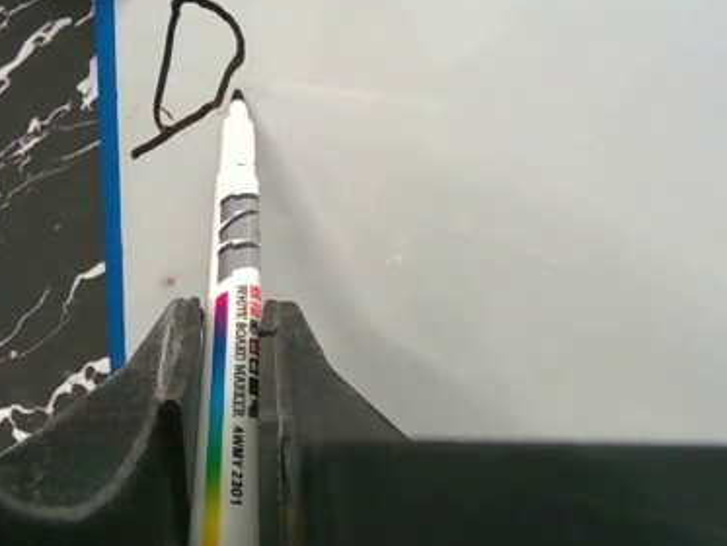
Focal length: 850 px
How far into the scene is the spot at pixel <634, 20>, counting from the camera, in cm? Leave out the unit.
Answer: 16.8
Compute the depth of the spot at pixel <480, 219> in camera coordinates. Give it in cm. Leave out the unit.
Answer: 19.7
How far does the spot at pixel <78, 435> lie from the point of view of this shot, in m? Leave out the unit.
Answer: 0.084
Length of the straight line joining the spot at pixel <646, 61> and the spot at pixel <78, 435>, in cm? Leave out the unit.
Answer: 13.4
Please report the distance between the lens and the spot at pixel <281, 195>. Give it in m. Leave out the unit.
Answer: 0.211
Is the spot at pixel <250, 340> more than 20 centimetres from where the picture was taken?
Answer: No
